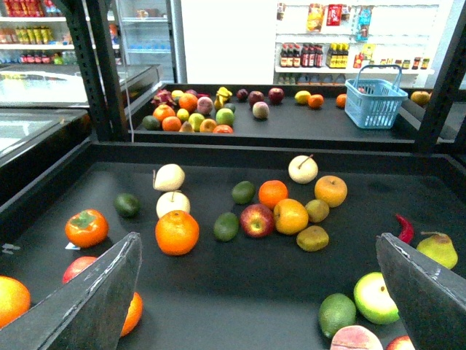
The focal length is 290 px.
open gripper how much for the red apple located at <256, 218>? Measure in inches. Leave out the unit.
3.1

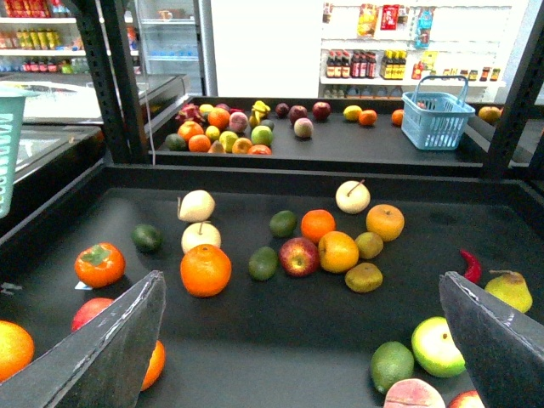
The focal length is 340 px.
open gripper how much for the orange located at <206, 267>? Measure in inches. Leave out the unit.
3.7

